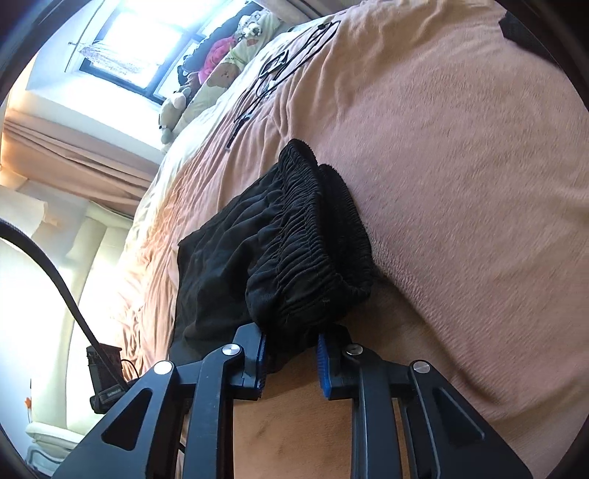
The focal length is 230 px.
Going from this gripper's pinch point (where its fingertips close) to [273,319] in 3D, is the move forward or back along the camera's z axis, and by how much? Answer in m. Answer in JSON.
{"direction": "back", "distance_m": 0.034}

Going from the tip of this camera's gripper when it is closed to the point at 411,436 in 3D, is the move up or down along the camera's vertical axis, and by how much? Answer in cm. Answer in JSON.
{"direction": "down", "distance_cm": 2.1}

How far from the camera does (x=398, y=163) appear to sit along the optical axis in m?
0.122

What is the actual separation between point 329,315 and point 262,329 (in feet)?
0.094

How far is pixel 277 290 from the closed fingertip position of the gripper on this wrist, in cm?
4.0

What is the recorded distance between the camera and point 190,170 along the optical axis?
1.872ft

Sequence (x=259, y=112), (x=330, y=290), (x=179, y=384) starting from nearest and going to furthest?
(x=179, y=384), (x=330, y=290), (x=259, y=112)

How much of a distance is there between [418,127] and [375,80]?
82 millimetres

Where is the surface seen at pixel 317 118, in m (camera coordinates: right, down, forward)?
(0.025, -0.128, 0.199)

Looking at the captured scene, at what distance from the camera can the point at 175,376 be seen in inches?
2.49

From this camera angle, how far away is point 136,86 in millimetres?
1108

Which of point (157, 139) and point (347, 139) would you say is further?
point (157, 139)

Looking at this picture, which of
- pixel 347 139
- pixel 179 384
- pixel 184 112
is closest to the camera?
pixel 179 384

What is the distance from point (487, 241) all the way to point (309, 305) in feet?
0.266

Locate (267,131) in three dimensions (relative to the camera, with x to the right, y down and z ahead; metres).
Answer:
(-0.030, -0.151, 0.267)

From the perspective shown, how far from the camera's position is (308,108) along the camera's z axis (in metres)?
0.214

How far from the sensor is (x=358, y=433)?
0.047m

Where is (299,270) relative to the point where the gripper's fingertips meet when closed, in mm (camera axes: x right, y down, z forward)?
(2, -29, -34)

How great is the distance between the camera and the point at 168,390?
54mm

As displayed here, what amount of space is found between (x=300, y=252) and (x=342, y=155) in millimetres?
100

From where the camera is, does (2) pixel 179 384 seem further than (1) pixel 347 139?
No

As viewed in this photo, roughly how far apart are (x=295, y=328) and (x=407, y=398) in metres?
0.053

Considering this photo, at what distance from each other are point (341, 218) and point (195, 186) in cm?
45.4

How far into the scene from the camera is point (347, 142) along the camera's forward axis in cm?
16.1

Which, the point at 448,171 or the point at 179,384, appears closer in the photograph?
the point at 179,384

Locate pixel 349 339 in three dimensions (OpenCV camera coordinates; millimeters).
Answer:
(23, 35, 87)

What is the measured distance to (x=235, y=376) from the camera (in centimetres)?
6.9
